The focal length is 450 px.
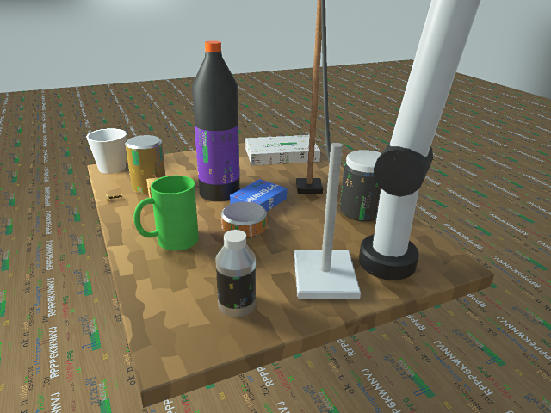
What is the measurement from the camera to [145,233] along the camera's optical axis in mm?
762

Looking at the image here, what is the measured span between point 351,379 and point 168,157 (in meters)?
0.984

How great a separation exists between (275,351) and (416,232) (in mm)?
394

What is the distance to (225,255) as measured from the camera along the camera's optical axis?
604 mm

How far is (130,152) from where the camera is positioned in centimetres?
91.8

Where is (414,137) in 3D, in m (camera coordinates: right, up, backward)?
(0.191, 0.095, -0.618)

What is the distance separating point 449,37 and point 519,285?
180.5 centimetres

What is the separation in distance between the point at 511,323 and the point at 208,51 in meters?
1.633

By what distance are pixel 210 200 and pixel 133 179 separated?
0.171 metres

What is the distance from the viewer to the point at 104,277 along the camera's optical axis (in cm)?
200.9

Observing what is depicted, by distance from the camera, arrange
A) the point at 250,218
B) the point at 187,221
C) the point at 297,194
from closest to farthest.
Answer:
the point at 187,221, the point at 250,218, the point at 297,194

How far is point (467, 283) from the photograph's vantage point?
2.363ft

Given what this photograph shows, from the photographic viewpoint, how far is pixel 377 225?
71.5 centimetres

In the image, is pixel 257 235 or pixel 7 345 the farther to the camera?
pixel 7 345

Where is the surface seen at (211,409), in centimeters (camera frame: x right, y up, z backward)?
(-20.5, -64.8, -143.4)

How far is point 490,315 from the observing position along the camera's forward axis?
1841 millimetres

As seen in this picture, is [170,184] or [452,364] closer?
[170,184]

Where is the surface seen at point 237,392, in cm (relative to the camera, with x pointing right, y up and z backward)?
(-12.7, -61.8, -149.0)

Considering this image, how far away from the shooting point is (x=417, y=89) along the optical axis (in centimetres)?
59.0

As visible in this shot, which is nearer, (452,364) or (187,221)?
(187,221)

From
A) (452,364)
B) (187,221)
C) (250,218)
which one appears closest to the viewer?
(187,221)

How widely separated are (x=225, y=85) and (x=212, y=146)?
121mm

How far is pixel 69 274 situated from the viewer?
6.627 ft
